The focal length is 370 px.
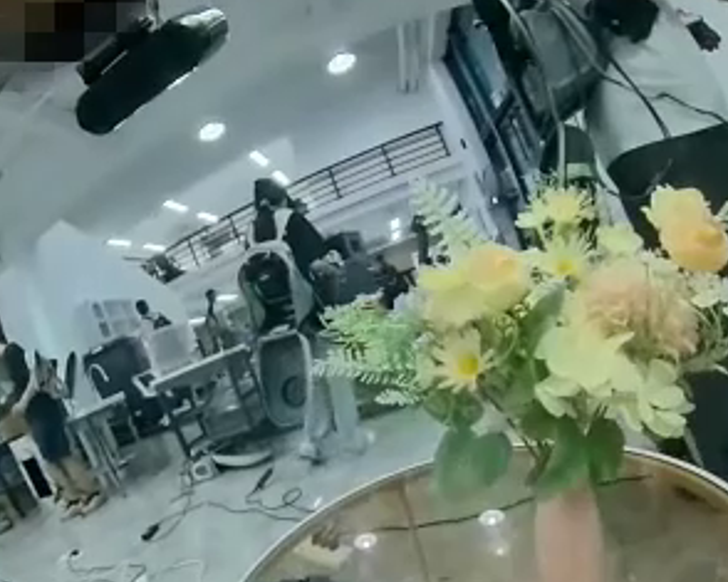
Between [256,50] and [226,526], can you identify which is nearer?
[226,526]

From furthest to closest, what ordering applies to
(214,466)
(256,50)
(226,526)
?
(256,50) → (214,466) → (226,526)

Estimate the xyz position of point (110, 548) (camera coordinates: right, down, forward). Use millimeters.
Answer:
(-1357, 1321, 1403)

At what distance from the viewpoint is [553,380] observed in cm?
17.3

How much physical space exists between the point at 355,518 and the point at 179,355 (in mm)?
2976

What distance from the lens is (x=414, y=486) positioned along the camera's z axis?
22.70 inches

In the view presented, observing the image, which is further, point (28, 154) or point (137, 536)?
point (28, 154)

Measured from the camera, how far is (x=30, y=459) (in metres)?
2.407

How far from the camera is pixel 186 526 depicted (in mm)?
1490

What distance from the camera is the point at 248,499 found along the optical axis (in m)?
1.632

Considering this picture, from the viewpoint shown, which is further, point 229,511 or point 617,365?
point 229,511

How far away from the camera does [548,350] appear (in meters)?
0.179

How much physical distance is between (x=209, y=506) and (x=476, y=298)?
2.064 meters

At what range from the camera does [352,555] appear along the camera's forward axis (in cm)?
51.9

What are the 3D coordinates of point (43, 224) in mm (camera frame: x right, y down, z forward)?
(-3034, -851, 2988)

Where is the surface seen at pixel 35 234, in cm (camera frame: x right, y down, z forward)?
(-320.6, -78.6, 304.4)

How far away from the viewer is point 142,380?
296.4 centimetres

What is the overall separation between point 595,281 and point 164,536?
2043mm

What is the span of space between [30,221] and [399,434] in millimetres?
3822

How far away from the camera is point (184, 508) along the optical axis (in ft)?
5.584

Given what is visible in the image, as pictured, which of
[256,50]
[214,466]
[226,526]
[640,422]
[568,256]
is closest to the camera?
[640,422]

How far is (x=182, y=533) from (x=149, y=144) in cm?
293.5

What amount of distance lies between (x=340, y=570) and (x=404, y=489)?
17.6 centimetres
